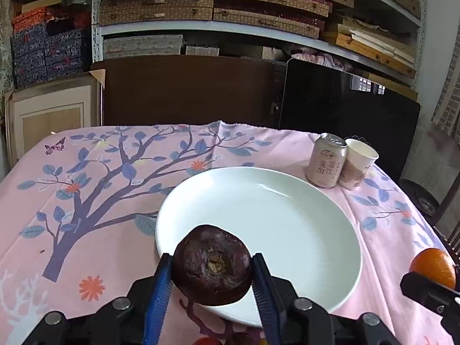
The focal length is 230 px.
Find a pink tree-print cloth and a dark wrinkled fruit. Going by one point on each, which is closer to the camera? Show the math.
Pink tree-print cloth: pixel (63, 236), depth ≈ 27.1 cm
Dark wrinkled fruit: pixel (211, 261), depth ≈ 11.1 cm
Depths: 11.1 < 27.1
Answer: dark wrinkled fruit
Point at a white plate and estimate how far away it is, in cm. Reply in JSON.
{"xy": [281, 217], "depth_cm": 32.8}
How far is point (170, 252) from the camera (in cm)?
23.5
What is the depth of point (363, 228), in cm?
32.2
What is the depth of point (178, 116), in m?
1.081
